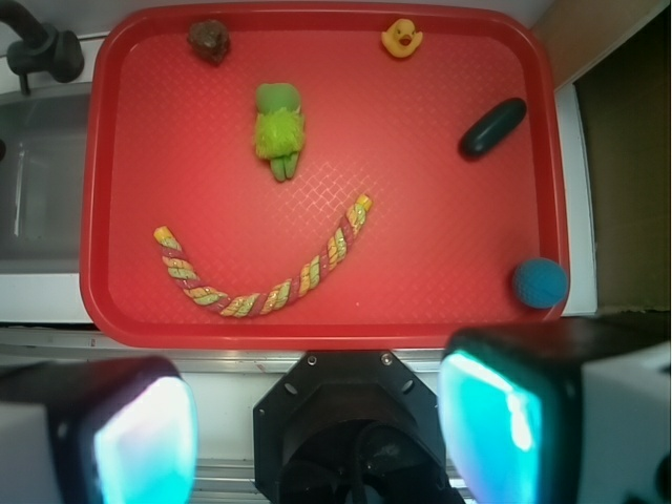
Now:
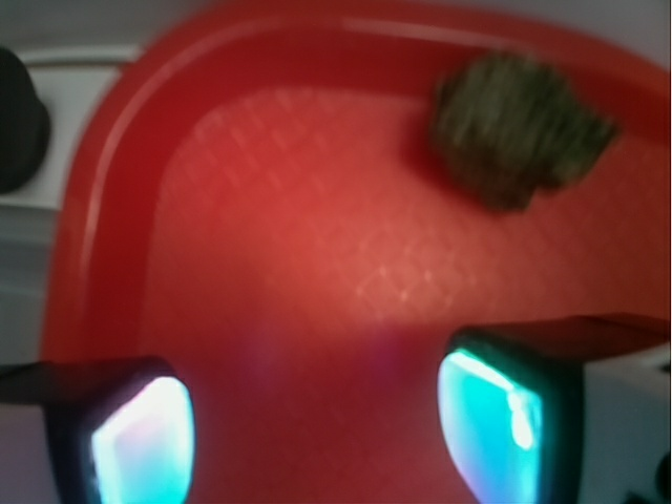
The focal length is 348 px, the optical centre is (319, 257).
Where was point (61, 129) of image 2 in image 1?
[90, 56]
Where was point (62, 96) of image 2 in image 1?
[89, 45]
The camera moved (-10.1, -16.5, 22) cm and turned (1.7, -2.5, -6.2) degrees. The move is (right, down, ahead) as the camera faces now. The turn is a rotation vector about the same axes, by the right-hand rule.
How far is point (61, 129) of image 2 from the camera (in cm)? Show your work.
Same point in image 1: (90, 56)
Lens distortion: too large to triangulate
Depth by eye ≈ 10.9 cm
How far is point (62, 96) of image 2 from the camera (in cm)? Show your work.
Same point in image 1: (89, 45)
Lens distortion: too large to triangulate
Depth by eye ≈ 11.0 cm
